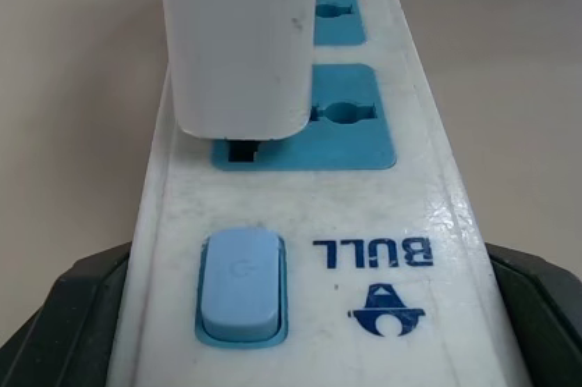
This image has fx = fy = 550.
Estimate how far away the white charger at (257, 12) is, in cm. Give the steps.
True size ≈ 2.2 cm
Edge pixels: (164, 12), (313, 12)
Size in the image = 313 - 164 = 149 px
Depth = focal length * true size / size in the image = 550 * 2.2 / 149 = 8.1 cm
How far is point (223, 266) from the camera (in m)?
0.080
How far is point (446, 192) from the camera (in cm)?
9.3
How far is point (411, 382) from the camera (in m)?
0.071
